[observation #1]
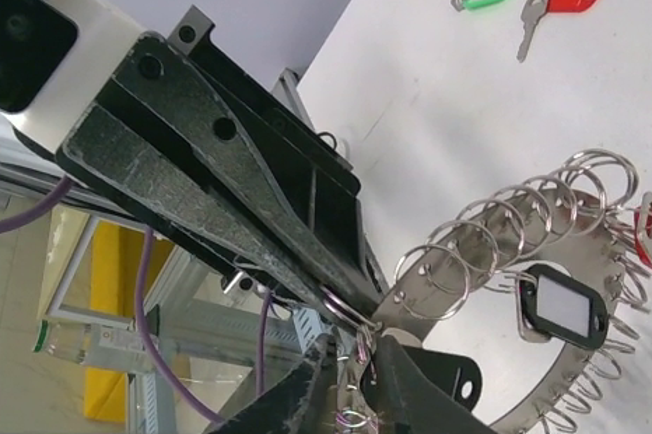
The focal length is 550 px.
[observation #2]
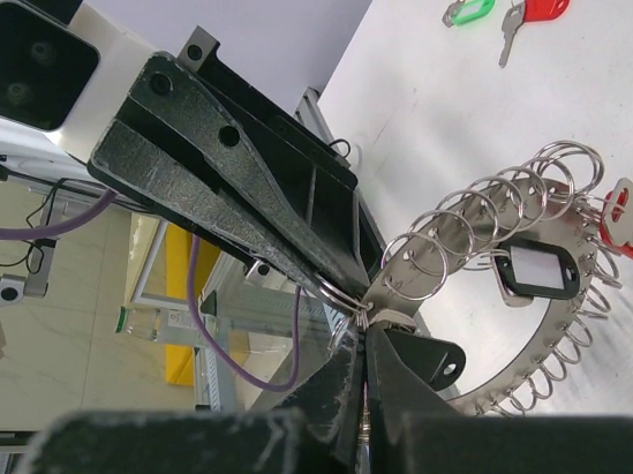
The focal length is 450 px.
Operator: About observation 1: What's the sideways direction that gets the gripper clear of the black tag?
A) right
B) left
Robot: B
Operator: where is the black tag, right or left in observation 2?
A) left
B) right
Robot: B
